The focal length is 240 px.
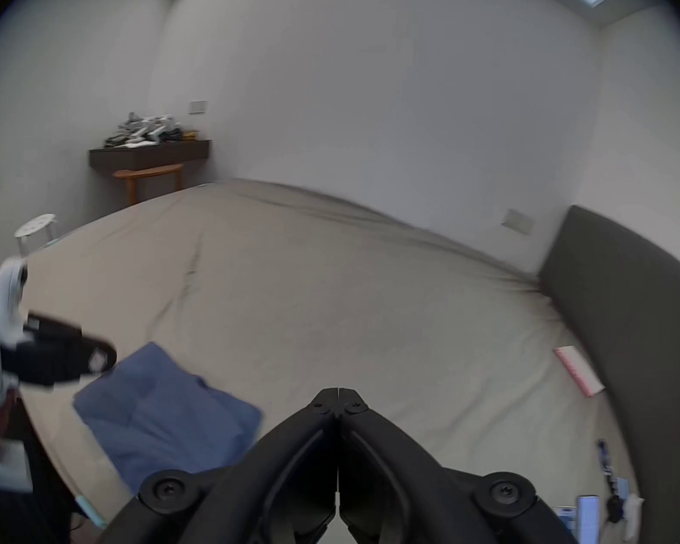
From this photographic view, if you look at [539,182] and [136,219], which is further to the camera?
[539,182]

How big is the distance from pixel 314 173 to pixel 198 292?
107.1 centimetres

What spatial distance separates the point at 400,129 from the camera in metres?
1.11

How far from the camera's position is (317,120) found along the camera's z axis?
47.35 inches

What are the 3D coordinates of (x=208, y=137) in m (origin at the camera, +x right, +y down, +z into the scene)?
(-0.928, -0.971, 1.425)

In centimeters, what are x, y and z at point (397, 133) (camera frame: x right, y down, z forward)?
(29.1, -71.9, 112.1)

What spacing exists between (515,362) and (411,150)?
42.28 inches

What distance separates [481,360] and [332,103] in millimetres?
1347

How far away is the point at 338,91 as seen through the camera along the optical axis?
1.10 m

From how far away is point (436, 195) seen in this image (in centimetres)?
119.7

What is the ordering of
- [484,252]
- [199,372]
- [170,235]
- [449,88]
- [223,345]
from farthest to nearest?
1. [484,252]
2. [449,88]
3. [170,235]
4. [223,345]
5. [199,372]

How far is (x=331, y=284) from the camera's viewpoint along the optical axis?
24.47 inches

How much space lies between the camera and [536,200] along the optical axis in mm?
1010

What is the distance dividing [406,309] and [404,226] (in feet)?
2.41

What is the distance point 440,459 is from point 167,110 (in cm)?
252.6

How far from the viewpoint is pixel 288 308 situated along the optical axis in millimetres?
505

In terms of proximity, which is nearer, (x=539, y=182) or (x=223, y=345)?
(x=223, y=345)

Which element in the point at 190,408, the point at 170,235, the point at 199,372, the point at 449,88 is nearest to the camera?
the point at 190,408

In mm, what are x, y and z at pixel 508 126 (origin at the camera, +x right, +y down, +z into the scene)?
(849, -757, 912)

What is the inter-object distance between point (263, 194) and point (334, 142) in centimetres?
48.1

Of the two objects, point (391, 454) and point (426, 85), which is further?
point (426, 85)

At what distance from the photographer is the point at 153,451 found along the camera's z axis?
19.0 centimetres

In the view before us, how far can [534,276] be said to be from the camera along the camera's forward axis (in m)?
1.15
